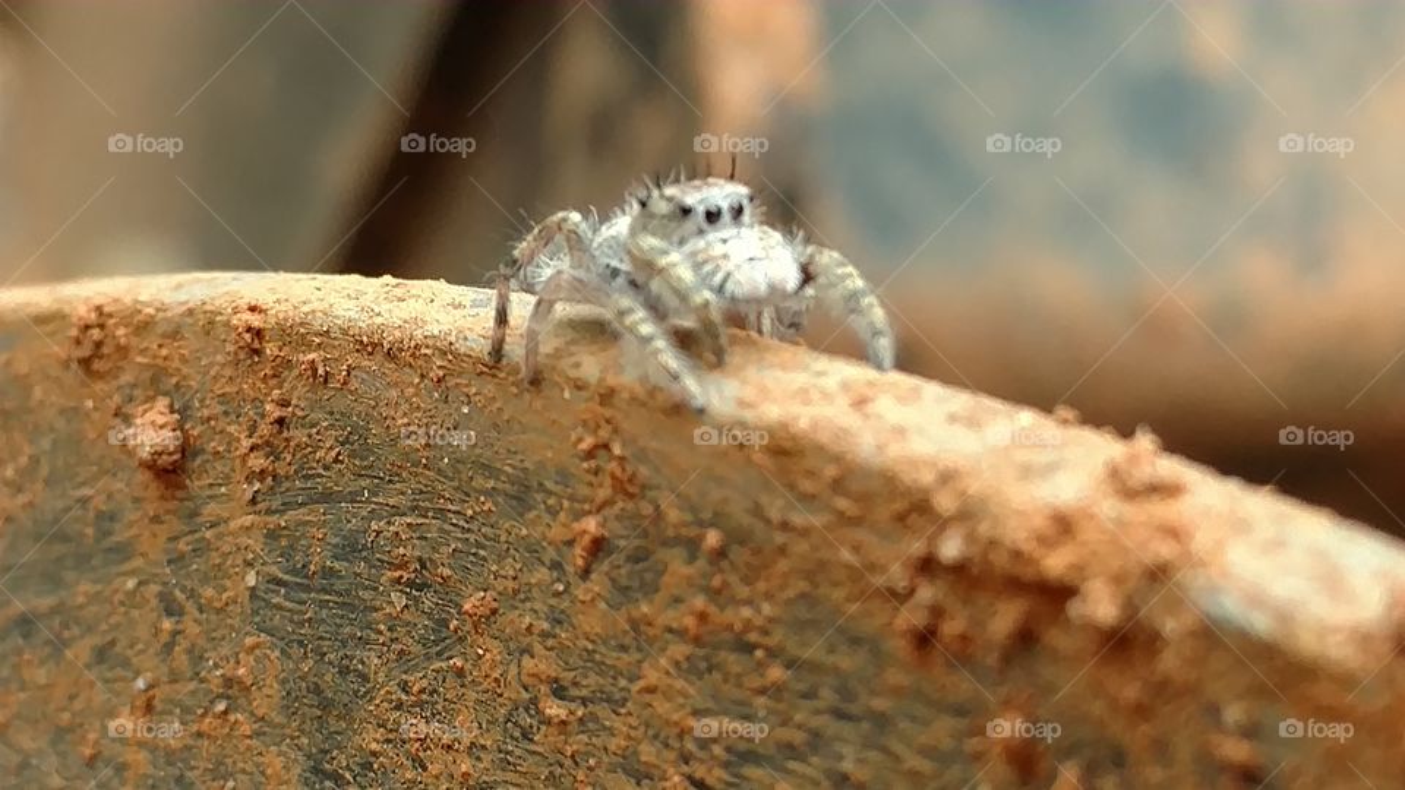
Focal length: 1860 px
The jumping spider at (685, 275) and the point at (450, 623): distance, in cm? About 1.3 cm
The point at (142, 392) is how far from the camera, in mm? About 62 mm
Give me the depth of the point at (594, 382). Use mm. About 52 mm
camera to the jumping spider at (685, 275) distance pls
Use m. About 0.053 m
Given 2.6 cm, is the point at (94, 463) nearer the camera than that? Nope
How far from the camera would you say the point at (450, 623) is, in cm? About 5.7 cm
